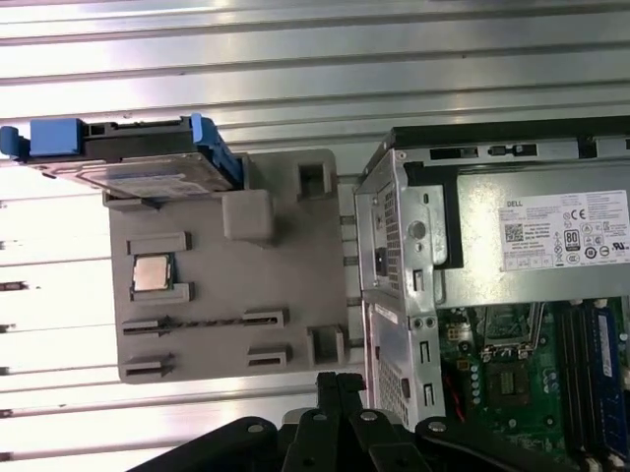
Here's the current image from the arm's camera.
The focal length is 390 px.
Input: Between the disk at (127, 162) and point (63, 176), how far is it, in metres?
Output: 0.056
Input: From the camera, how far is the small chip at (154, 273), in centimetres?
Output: 35.6
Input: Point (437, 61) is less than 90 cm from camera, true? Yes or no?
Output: Yes
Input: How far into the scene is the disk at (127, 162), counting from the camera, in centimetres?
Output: 22.6
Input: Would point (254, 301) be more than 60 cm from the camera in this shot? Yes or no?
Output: No
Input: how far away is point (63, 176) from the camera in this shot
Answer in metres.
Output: 0.247
